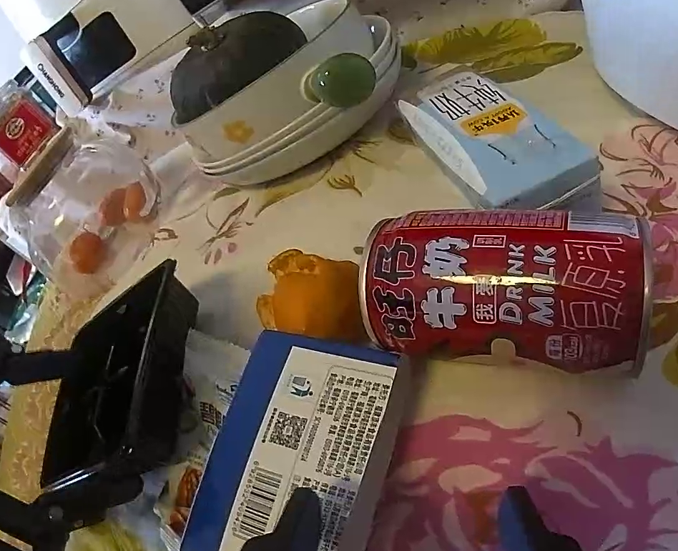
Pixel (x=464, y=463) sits 129 millimeters from the camera.
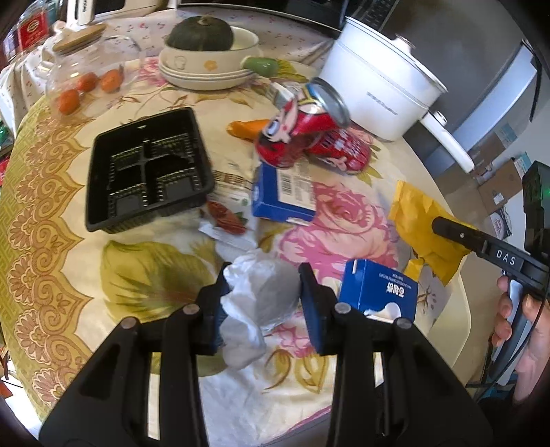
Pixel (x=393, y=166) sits 321 millimeters from the camera.
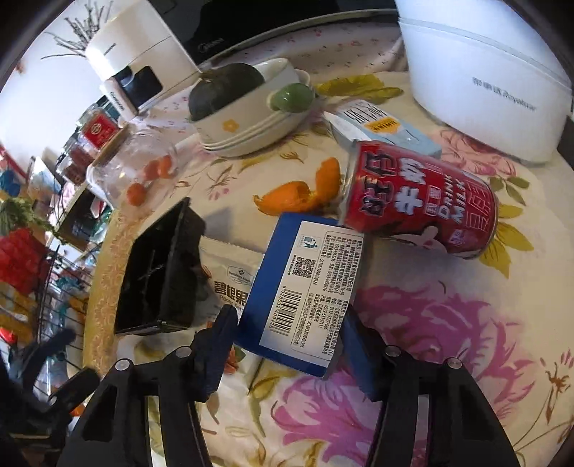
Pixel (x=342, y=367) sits 113 millimeters from the camera.
